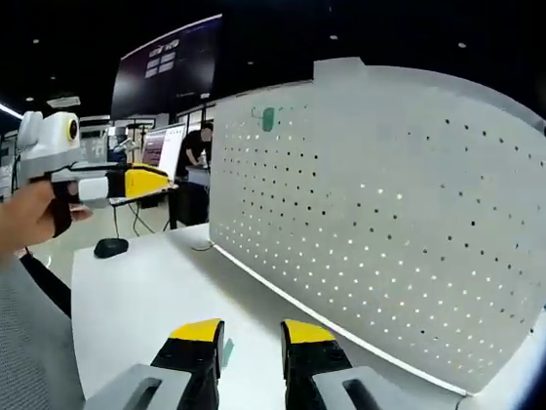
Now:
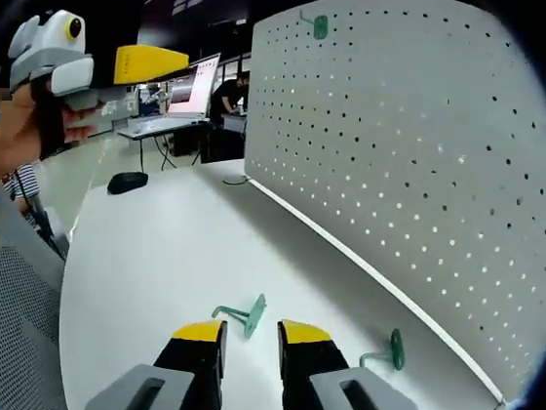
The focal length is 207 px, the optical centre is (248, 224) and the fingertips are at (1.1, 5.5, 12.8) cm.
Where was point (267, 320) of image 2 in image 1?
[234, 361]
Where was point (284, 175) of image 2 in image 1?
[247, 239]
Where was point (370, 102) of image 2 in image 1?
[322, 176]
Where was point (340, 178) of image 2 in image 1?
[298, 239]
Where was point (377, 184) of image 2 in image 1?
[330, 244]
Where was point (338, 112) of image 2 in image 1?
[293, 186]
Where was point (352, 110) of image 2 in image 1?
[305, 184]
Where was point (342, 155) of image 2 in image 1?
[298, 221]
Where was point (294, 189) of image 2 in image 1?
[258, 251]
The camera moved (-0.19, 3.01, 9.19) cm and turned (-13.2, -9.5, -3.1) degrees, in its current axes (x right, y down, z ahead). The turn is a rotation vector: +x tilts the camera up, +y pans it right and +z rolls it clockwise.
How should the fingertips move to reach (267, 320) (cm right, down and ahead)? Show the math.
Same point in image 1: (234, 361)
Lens distortion: too large to triangulate
Depth by eye ~ 18.2 cm
Right of the camera ~ 1.8 cm
Down from the camera ~ 9.2 cm
From the fingertips = (right, down, depth) - fingertips = (1.8, 9.2, 18.2) - (1.1, 5.5, 12.8) = (0.7, 3.7, 5.4) cm
Between the fingers? no
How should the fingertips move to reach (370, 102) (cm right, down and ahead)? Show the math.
Same point in image 1: (322, 176)
Lens distortion: too large to triangulate
Depth by eye ~ 17.4 cm
Right of the camera ~ 14.0 cm
Down from the camera ~ -13.9 cm
From the fingertips = (right, down, depth) - fingertips = (14.0, -13.9, 17.4) - (1.1, 5.5, 12.8) = (12.9, -19.4, 4.6) cm
Between the fingers? no
